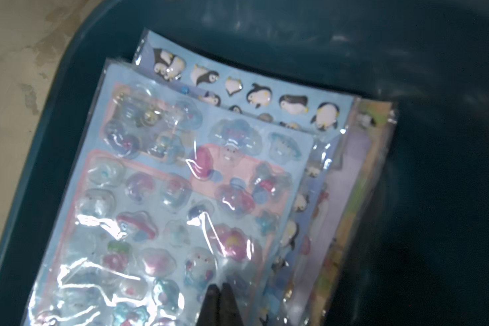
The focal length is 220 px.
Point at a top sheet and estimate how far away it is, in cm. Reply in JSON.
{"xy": [146, 218], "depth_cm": 10.6}
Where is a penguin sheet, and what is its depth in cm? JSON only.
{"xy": [283, 104], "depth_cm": 9.9}
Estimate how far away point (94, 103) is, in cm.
10.8
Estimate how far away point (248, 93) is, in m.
0.102
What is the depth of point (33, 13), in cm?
21.1
